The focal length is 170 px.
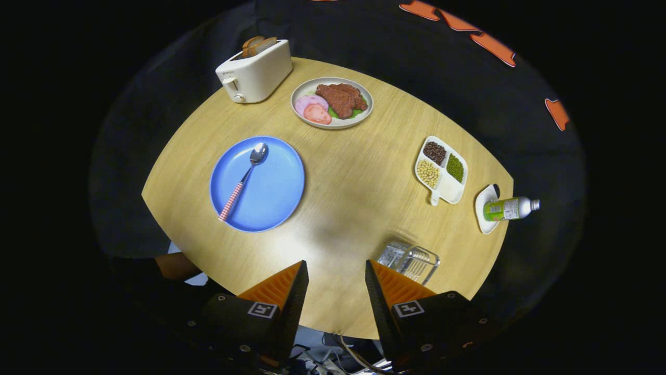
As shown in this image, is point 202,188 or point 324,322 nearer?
point 324,322

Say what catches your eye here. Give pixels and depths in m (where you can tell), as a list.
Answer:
- bench (359,187): 0.334 m
- toaster (254,73)

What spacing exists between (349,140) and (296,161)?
0.420ft

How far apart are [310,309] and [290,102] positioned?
1.841 feet

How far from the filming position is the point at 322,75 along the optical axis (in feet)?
1.33

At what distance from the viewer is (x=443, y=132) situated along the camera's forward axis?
38.8cm

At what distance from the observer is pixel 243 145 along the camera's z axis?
31.2 centimetres

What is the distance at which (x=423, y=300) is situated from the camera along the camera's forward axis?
0.07 m

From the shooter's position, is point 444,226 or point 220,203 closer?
point 220,203

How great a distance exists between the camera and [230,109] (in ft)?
1.17

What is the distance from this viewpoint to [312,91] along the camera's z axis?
14.96 inches

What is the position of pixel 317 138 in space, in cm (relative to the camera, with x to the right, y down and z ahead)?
(-4.5, -14.1, 35.3)

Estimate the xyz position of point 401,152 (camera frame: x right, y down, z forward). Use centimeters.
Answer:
(14.6, -10.8, 36.0)

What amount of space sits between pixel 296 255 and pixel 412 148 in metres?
0.37

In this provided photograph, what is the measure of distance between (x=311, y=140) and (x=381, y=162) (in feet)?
0.52

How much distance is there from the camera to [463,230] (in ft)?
1.07

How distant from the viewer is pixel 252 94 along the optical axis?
0.32m

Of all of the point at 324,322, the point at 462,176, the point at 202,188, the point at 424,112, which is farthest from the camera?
the point at 424,112
